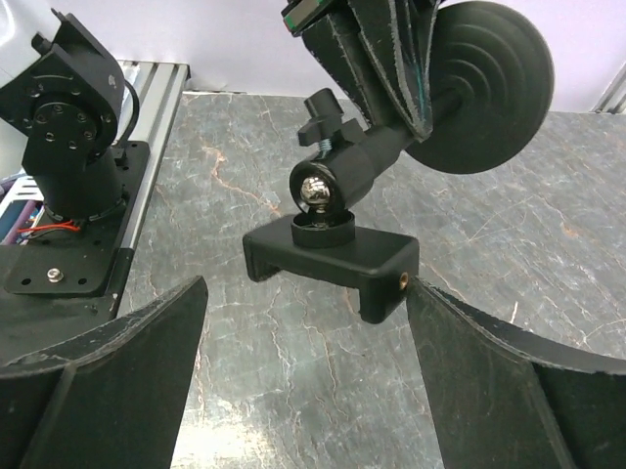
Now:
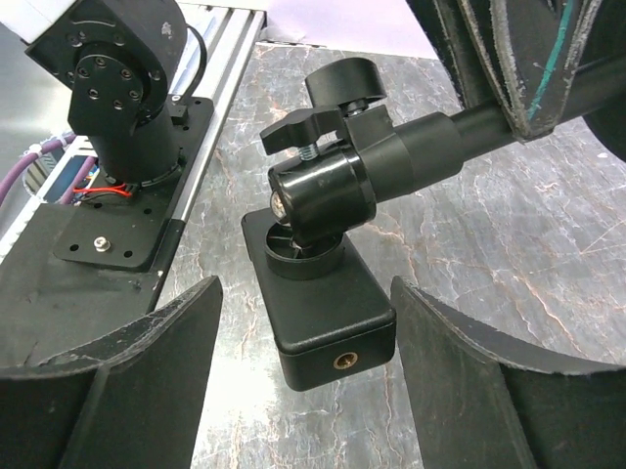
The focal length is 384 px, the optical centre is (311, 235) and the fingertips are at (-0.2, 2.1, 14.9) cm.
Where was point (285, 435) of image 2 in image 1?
[247, 415]
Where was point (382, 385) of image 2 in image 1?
[325, 361]
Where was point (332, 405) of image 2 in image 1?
[284, 384]
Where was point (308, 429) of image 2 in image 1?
[266, 406]
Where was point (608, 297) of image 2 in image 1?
[493, 270]
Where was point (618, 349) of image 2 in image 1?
[503, 307]
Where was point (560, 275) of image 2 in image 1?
[456, 258]
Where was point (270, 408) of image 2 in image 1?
[230, 396]
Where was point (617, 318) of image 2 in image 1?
[500, 284]
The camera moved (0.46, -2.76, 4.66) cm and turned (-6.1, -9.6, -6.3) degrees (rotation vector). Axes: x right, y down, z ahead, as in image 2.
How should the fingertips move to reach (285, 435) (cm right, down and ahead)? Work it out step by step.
Same point in image 1: (247, 415)
Lens distortion: small
Corrected for the turn = (247, 415) rotated by (6.1, 9.6, 6.3) degrees = (297, 361)
Shift in y = 361 − 435 = -74 px
Pixels from centre = 361 − 235 = 126 px
Depth = (focal length × move down − pixels from centre × move ahead) ÷ shift = (384 × (-2.76) − 126 × 4.66) ÷ (-74) = (-1059.84 − 587.16) ÷ (-74) = -1647 ÷ (-74) = 22.3 cm
Right of the camera ≈ -1.5 cm
Down from the camera ≈ 11.8 cm
Offset = (right, down, depth) − fingertips = (-1.5, 11.8, 22.3) − (-0.2, 2.1, 14.9) = (-1.3, 9.7, 7.4) cm
Would the fingertips close on that exact spot? no
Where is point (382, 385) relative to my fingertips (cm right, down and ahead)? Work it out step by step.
Same point in image 1: (325, 361)
Lens distortion: small
Corrected for the turn = (325, 361) rotated by (6.1, 9.6, 6.3) degrees = (377, 323)
Shift in y = 323 − 385 = -62 px
Pixels from centre = 323 − 235 = 88 px
Depth = (focal length × move down − pixels from centre × move ahead) ÷ shift = (384 × (-2.76) − 88 × 4.66) ÷ (-62) = (-1059.84 − 410.08) ÷ (-62) = -1469.92 ÷ (-62) = 23.7 cm
Right of the camera ≈ 4.5 cm
Down from the camera ≈ 9.4 cm
Offset = (right, down, depth) − fingertips = (4.5, 9.4, 23.7) − (-0.2, 2.1, 14.9) = (4.7, 7.3, 8.8) cm
Would the fingertips close on that exact spot? no
